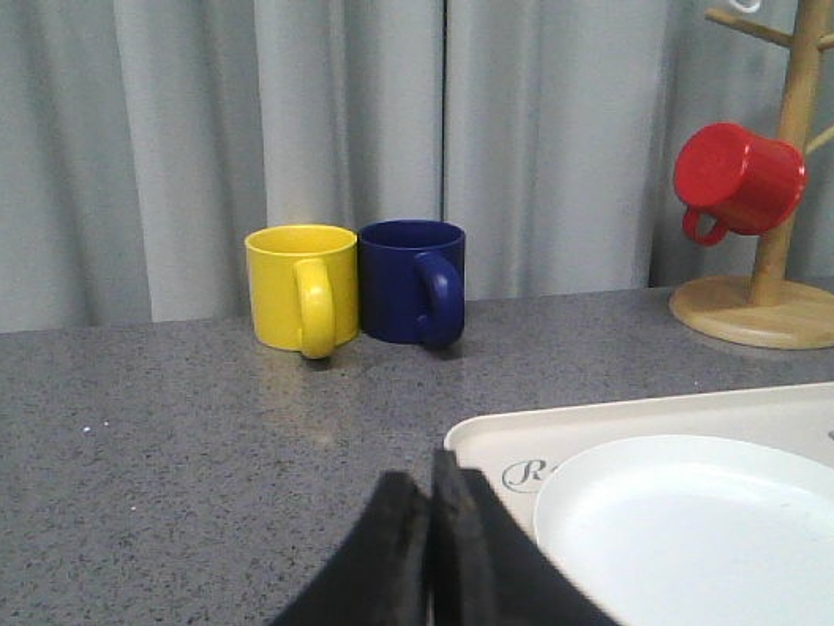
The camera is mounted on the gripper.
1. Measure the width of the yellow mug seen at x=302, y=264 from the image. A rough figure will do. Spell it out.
Eighty-four millimetres
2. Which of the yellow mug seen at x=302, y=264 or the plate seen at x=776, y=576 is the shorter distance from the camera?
The plate
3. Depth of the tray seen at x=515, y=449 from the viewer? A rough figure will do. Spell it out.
Four hundred seventy-five millimetres
